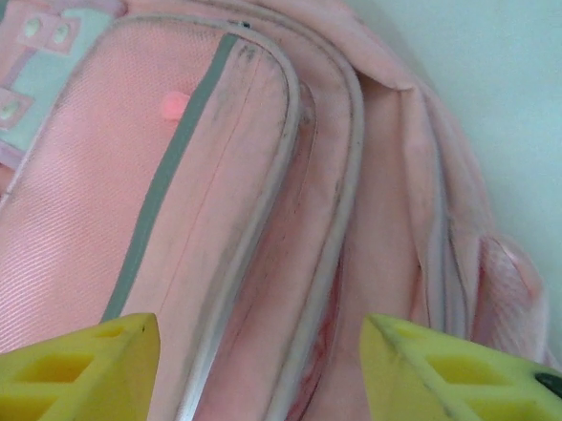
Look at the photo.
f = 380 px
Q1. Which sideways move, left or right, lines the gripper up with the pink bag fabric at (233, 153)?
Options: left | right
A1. left

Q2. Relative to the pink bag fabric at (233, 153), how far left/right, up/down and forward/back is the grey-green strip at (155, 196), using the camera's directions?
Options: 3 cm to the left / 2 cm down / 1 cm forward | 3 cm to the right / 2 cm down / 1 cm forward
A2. 3 cm to the left / 2 cm down / 1 cm forward

